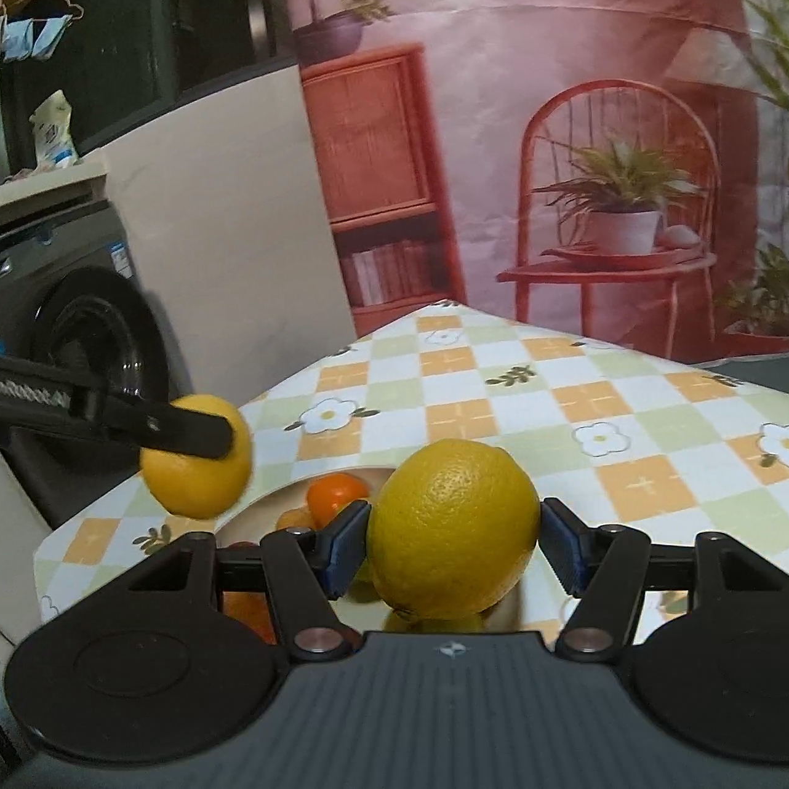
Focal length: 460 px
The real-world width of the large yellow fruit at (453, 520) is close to 4.8cm.
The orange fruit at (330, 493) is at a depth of 26.2cm.
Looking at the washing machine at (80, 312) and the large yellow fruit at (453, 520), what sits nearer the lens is the large yellow fruit.
